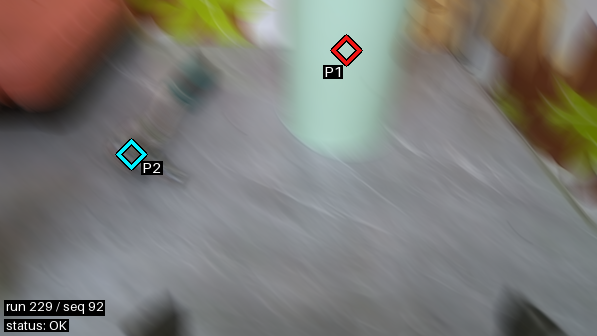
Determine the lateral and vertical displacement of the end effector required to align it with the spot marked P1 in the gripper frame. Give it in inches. right by 0.2 inches, then up by 1.4 inches
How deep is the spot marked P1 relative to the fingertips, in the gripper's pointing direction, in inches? about 6.7 inches
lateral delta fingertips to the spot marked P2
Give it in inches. left by 6.0 inches
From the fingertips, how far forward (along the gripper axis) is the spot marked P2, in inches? about 5.6 inches
